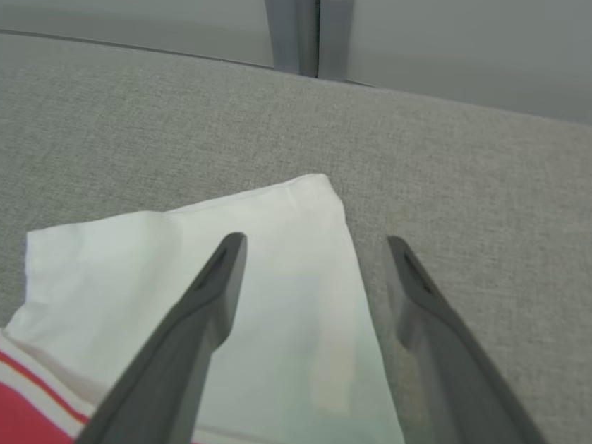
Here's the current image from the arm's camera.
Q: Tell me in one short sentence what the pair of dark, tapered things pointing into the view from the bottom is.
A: They are the two fingers of a gripper.
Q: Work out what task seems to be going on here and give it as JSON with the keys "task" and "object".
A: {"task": "handling or folding fabric", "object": "white cloth"}
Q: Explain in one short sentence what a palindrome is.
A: A palindrome is a word or phrase that reads the same forwards and backwards.
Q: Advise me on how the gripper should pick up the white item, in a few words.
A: Pinch an edge or corner gently.
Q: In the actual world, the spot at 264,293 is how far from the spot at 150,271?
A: About 4.7 centimetres
